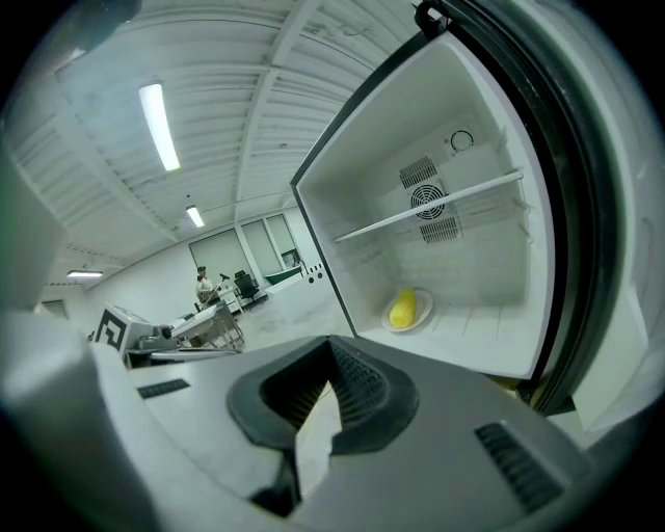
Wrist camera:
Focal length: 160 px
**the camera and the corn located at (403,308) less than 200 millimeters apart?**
no

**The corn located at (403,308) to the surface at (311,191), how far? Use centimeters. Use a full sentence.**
From the corn located at (403,308) to the surface at (311,191) it is 35.0 centimeters.

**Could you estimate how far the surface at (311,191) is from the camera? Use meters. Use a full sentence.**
The surface at (311,191) sits 0.362 meters from the camera.

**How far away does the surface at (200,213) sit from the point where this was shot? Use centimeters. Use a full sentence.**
Relative to the camera, the surface at (200,213) sits at a depth of 320.1 centimeters.

